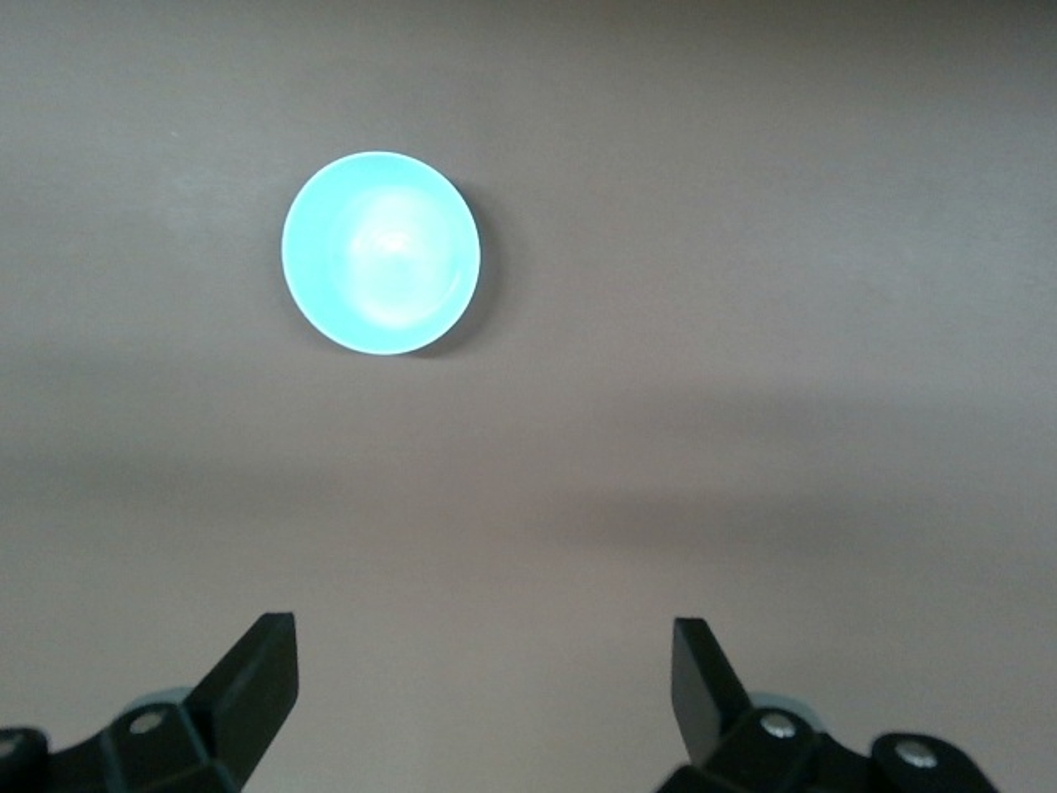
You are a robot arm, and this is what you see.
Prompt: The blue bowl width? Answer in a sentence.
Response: From the image, the width of the blue bowl is estimated at 12.1 centimeters.

